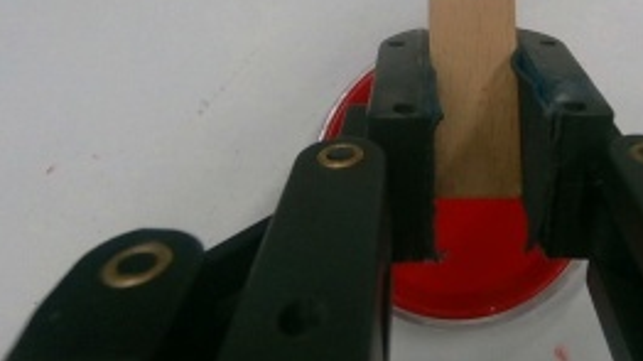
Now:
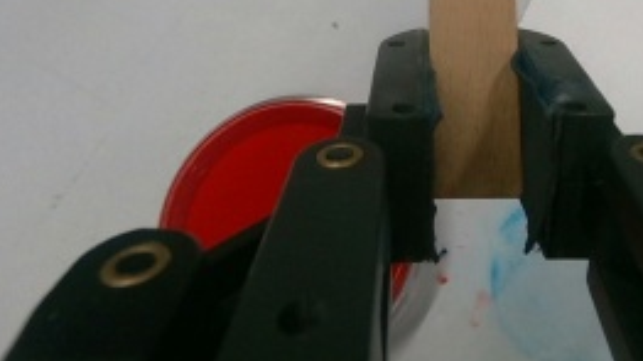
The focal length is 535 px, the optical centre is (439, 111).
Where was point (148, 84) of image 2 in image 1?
[305, 1]
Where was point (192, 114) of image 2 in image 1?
[349, 39]
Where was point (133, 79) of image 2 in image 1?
out of view
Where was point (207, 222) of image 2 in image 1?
hidden
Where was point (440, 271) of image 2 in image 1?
hidden
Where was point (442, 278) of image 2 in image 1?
hidden
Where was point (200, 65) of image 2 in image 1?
out of view
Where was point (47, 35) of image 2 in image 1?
out of view
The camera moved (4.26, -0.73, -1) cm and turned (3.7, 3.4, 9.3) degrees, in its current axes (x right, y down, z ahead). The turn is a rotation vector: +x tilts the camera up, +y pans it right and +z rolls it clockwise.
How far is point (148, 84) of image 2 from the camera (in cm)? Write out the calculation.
Match in image 1: (305, 1)
Lens distortion: small
Corrected for the turn = (305, 1) rotated by (-3.7, -3.4, -9.3) degrees = (259, 61)
Shift in x = 259 − 148 = 111 px
Pixels from centre = 259 − 439 = -180 px
Depth = (focal length × move right − pixels from centre × move ahead) ÷ shift = (535 × 4.26 − (-180) × (-1)) ÷ 111 = (2279.1 − 180) ÷ 111 = 2099.1 ÷ 111 = 18.9 cm
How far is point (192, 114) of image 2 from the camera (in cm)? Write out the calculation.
Match in image 1: (349, 39)
Lens distortion: small
Corrected for the turn = (349, 39) rotated by (-3.7, -3.4, -9.3) degrees = (309, 91)
Shift in x = 309 − 192 = 117 px
Pixels from centre = 309 − 439 = -130 px
Depth = (focal length × move right − pixels from centre × move ahead) ÷ shift = (535 × 4.26 − (-130) × (-1)) ÷ 117 = (2279.1 − 130) ÷ 117 = 2149.1 ÷ 117 = 18.4 cm
